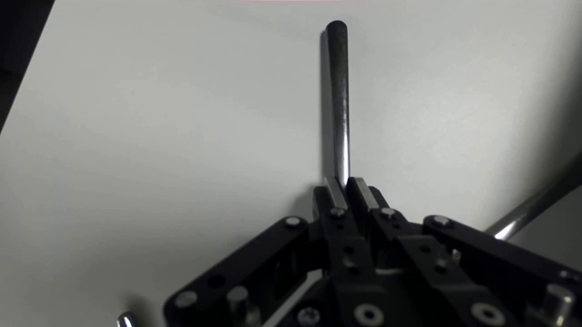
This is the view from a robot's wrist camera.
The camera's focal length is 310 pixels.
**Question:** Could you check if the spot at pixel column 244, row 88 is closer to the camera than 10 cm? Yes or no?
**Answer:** no

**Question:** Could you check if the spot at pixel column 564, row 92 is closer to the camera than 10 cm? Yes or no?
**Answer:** no

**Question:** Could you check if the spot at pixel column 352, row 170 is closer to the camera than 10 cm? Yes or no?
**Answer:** no

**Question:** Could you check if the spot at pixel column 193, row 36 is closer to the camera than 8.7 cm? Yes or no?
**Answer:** no

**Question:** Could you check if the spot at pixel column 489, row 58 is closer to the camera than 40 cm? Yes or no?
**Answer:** yes

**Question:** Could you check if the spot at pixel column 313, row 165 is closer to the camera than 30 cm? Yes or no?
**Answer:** yes

